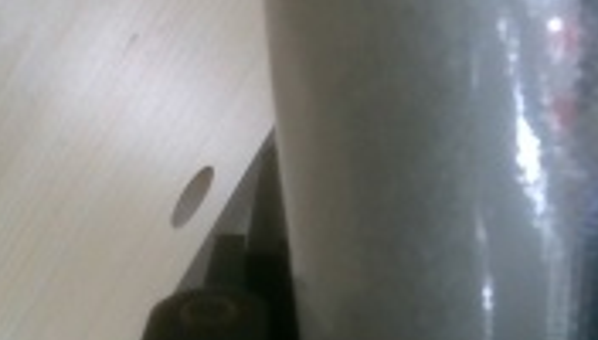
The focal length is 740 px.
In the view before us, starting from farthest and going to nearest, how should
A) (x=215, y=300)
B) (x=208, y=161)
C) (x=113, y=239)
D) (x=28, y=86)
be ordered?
(x=208, y=161), (x=113, y=239), (x=28, y=86), (x=215, y=300)

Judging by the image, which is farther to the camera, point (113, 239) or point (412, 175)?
point (113, 239)

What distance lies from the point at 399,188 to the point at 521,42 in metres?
0.015

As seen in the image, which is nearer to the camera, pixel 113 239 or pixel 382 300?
pixel 382 300

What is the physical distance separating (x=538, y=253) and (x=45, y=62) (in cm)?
25.3

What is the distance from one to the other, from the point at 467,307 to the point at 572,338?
1.0 centimetres

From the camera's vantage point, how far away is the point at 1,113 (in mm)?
272

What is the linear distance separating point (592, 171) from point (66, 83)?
0.887ft

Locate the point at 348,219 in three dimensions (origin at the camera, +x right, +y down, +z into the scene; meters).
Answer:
(0.004, 0.004, 0.063)

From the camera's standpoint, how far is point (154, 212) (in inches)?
18.56

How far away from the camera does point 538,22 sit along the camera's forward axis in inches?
2.24

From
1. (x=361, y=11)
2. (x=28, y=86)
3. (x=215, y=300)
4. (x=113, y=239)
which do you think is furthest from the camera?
(x=113, y=239)

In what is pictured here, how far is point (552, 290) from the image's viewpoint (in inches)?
2.42

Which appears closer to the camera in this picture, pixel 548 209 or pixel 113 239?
pixel 548 209

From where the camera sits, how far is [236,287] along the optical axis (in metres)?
0.086

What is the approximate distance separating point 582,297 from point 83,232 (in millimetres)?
356

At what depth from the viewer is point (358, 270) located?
6.3 cm

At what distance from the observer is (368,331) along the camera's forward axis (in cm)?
6.4

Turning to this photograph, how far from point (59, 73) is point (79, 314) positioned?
0.198m

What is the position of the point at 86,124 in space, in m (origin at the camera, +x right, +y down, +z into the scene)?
(-0.095, -0.021, 0.334)

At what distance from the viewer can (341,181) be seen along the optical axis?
0.062 m

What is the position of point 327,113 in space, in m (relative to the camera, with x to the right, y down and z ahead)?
(0.002, -0.005, 0.061)

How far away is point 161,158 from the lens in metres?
0.437
